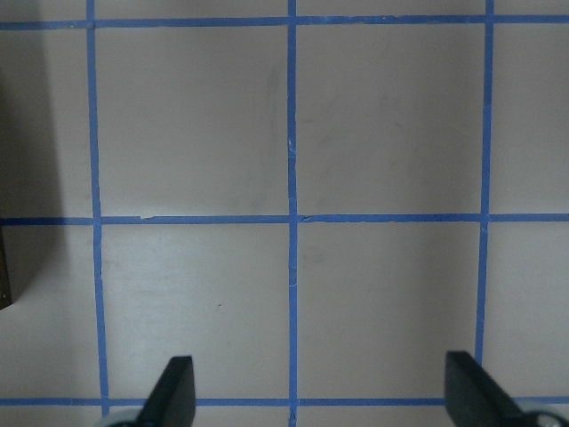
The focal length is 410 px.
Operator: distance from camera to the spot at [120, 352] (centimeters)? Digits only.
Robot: 53.0
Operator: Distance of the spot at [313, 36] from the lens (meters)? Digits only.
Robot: 0.495
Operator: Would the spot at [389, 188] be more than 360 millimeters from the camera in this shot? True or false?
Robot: true
